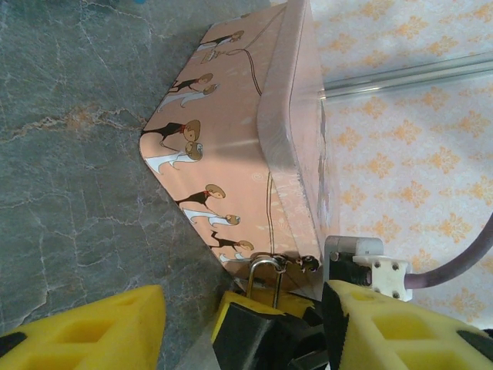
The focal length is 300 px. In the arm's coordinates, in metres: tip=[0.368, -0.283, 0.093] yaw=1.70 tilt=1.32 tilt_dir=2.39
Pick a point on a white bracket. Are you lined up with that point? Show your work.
White bracket: pixel (385, 271)
Spot straight below the gripper: (60, 288)
Gap right in the image ≈ 0.081 m
Gap up in the image ≈ 0.003 m
Image right, in the arm's axes = (cos(yaw), sin(yaw)) = (cos(1.70), sin(1.70)) = (-0.129, 0.992)
Image up, in the arm's axes = (-sin(yaw), cos(yaw)) = (-0.992, -0.129)
Move = gap right × image right + gap up × image up = 0.081 × (-0.129, 0.992) + 0.003 × (-0.992, -0.129) = (-0.013, 0.080) m
New position = tip + move = (0.368, -0.283) + (-0.013, 0.080) = (0.355, -0.203) m
Distance to move = √((-0.013)² + 0.080²) = 0.081 m
Lined up (within 0.02 m)? 0.081 ≥ 0.02, so no
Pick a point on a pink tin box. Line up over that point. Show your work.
Pink tin box: pixel (231, 154)
Spot straight below the gripper: (60, 288)
Gap right in the image ≈ 0.037 m
Gap up in the image ≈ 0.060 m
Image right, in the arm's axes = (cos(yaw), sin(yaw)) = (cos(1.70), sin(1.70)) = (-0.129, 0.992)
Image up, in the arm's axes = (-sin(yaw), cos(yaw)) = (-0.992, -0.129)
Move = gap right × image right + gap up × image up = 0.037 × (-0.129, 0.992) + 0.060 × (-0.992, -0.129) = (-0.064, 0.029) m
New position = tip + move = (0.368, -0.283) + (-0.064, 0.029) = (0.304, -0.254) m
Distance to move = √((-0.064)² + 0.029²) = 0.070 m
Lined up already (within 0.02 m)? 0.070 ≥ 0.02, so no
